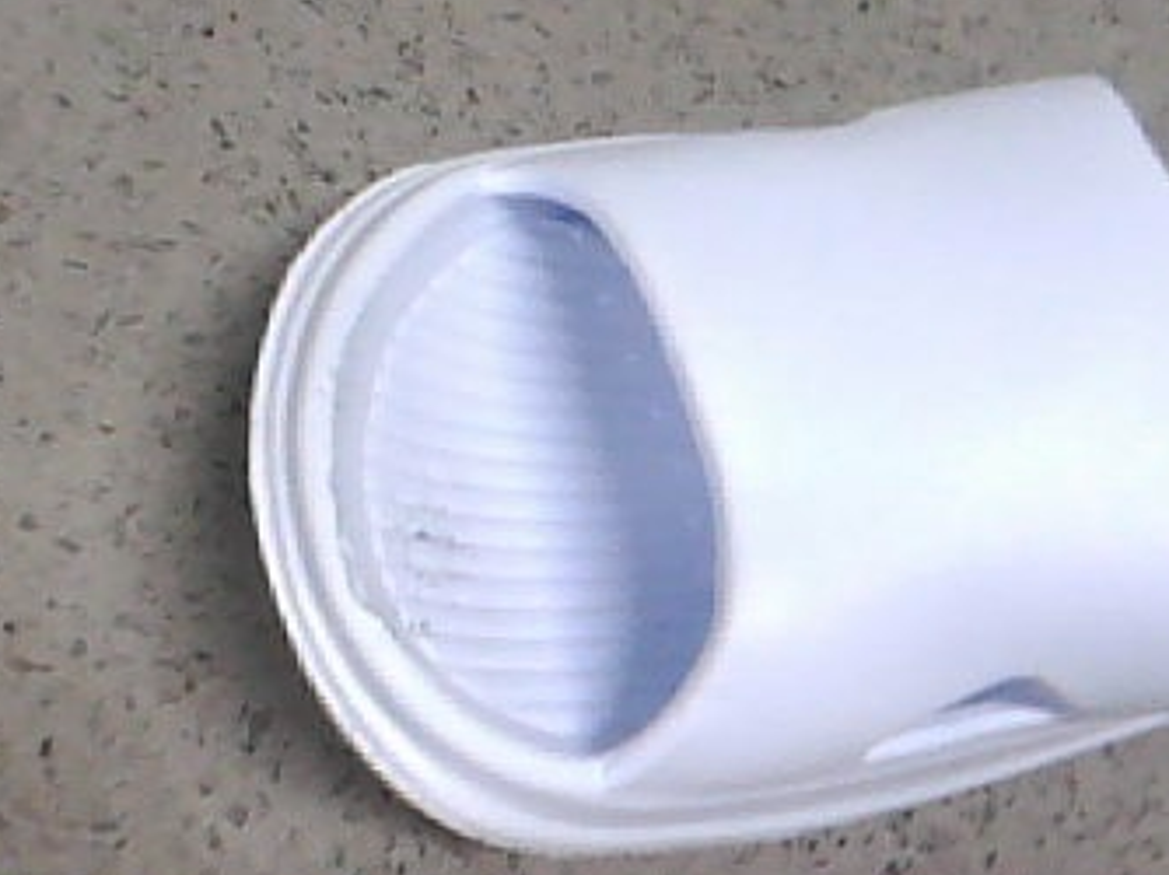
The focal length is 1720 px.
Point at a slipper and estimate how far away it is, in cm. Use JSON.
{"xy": [757, 484], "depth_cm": 19.4}
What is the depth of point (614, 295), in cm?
21.7
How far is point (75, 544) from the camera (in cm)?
20.8
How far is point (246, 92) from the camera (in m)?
0.241
